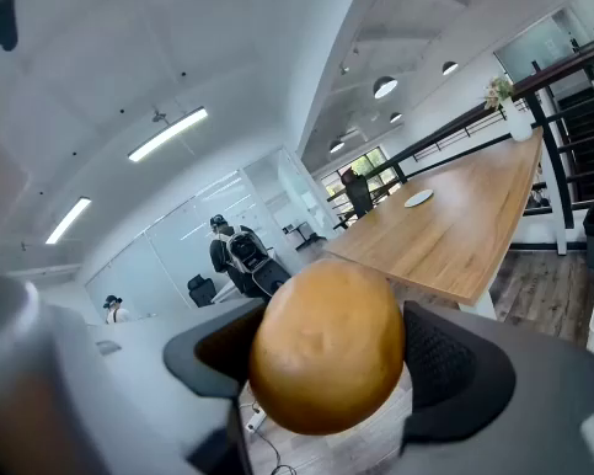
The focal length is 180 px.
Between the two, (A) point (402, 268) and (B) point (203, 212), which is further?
(B) point (203, 212)

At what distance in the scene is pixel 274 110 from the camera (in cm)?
338.7

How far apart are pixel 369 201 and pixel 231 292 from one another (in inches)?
91.44

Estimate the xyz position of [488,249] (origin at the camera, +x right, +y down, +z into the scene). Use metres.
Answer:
(0.383, 0.038, 0.259)

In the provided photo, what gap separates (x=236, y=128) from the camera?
3.483 metres

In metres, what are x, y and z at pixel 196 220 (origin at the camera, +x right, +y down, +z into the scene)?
(-1.951, -0.281, 3.479)

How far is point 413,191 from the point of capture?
0.958 metres

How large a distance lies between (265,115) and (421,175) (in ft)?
11.845

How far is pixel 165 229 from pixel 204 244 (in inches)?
33.93

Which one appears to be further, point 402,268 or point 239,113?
point 239,113

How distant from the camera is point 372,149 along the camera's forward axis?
246.63 inches

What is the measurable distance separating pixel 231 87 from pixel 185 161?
1697 mm

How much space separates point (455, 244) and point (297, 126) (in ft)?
10.744

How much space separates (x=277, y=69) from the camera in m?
2.246

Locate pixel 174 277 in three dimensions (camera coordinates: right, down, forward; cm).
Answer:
(-238.8, 80.6, 341.6)

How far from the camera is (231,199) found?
11.652 ft

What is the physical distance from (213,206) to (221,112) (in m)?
1.818

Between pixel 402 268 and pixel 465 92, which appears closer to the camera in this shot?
pixel 402 268

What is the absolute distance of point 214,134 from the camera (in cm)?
341.5

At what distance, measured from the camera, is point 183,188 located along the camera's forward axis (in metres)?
3.420

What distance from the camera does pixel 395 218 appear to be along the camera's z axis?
0.794 m
